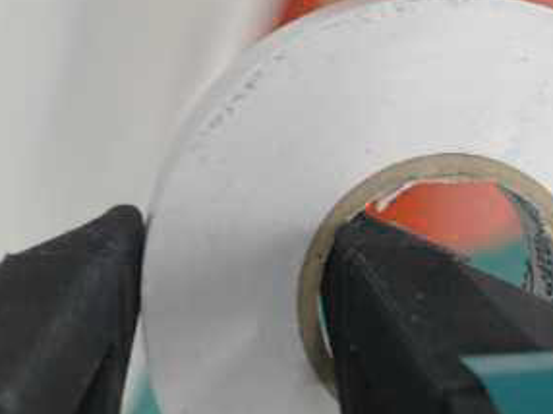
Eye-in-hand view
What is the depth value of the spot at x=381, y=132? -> 12.9 cm
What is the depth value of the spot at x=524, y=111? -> 12.9 cm
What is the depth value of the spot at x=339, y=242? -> 12.7 cm
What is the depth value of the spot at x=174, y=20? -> 19.7 cm
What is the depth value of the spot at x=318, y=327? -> 13.4 cm
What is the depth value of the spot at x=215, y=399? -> 13.5 cm
